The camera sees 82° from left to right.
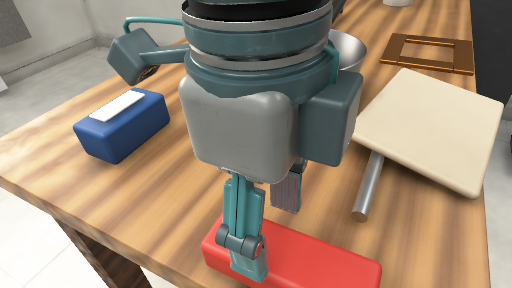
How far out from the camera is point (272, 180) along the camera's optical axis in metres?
0.136

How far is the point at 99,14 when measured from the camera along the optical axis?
2.617m

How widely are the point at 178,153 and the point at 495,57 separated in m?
1.173

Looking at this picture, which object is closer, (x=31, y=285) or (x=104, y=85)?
(x=104, y=85)

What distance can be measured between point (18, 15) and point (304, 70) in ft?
8.853

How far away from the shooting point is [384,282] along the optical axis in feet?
0.810

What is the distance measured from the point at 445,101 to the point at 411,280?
27.7 cm

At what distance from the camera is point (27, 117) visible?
6.157 ft

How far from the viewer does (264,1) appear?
0.096 metres

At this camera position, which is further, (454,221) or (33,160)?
(33,160)

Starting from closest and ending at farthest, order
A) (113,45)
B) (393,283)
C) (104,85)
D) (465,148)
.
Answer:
1. (113,45)
2. (393,283)
3. (465,148)
4. (104,85)

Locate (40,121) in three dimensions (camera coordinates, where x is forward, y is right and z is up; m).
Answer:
(0.474, -0.344, 0.036)

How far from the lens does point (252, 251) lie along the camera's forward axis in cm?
16.6

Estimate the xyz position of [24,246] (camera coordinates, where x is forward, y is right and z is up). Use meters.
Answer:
(1.139, -0.888, -0.393)

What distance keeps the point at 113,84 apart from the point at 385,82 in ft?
1.614

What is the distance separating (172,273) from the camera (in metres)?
0.274

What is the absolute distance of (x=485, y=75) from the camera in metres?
1.076

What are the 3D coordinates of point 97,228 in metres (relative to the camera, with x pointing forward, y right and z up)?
(0.307, -0.164, -0.087)

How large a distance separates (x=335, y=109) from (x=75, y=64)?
291.0 centimetres

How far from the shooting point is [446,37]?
64.0cm

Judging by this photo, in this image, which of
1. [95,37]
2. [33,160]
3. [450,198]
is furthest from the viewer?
[95,37]

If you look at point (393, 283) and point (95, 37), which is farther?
point (95, 37)
